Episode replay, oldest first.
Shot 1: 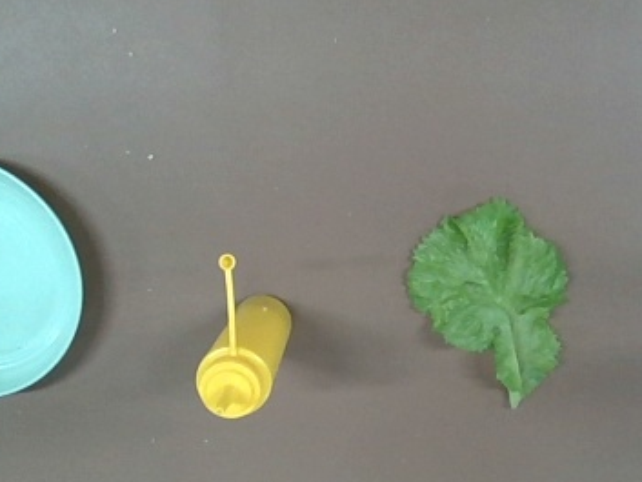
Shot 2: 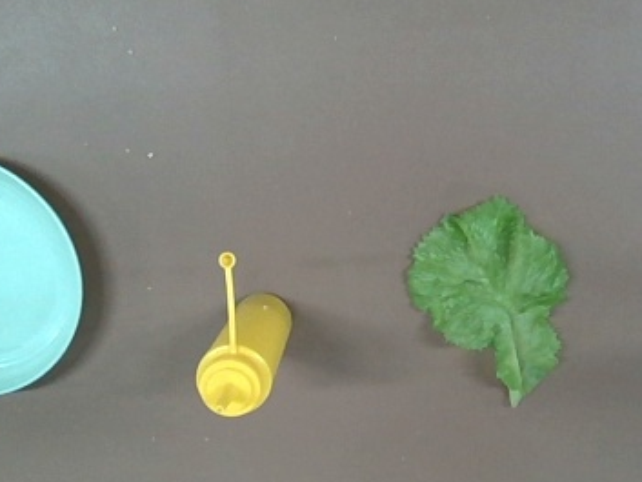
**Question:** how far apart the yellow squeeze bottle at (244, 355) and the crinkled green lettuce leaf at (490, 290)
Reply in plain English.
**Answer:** Around 21.1 cm, point to point.

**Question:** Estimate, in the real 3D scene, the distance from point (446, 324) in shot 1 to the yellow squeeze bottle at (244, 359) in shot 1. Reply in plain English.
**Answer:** It's about 18.7 cm.

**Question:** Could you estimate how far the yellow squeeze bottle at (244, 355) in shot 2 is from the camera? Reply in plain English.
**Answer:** About 44.4 cm.

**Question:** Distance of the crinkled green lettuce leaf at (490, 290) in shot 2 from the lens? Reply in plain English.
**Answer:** About 54.8 cm.

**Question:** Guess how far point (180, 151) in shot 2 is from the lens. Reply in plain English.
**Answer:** It's roughly 56.5 cm from the lens.

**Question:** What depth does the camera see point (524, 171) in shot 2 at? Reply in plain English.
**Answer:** It's about 54.1 cm away.

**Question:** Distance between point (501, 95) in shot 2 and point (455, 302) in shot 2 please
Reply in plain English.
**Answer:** Roughly 16.4 cm in a straight line.

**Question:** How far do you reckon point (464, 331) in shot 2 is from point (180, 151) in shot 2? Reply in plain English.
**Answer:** Somewhere around 26.4 cm.

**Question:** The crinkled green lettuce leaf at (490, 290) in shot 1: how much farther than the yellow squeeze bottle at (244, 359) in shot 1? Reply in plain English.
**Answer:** Around 10.7 cm, I think.

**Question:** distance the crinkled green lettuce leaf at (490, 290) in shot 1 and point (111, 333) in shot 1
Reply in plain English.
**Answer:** The distance is about 31.3 cm.

